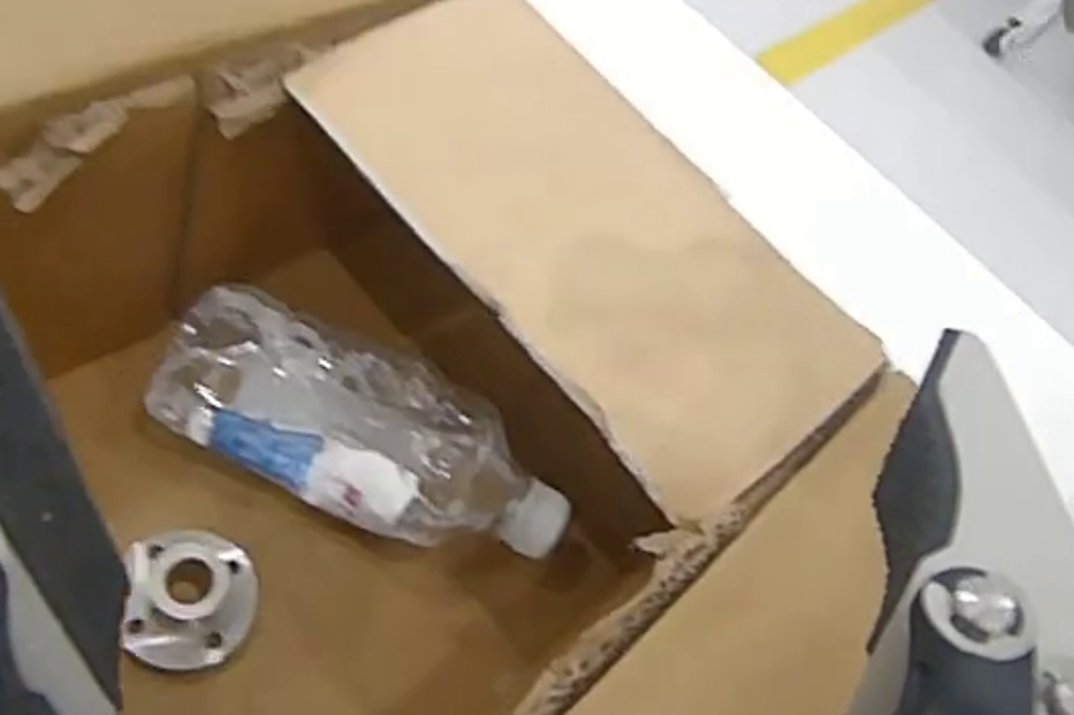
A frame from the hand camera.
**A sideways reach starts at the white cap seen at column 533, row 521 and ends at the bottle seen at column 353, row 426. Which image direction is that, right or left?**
Left

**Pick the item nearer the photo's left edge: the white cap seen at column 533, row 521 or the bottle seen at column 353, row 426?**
The bottle

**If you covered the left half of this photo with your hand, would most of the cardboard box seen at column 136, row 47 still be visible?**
No

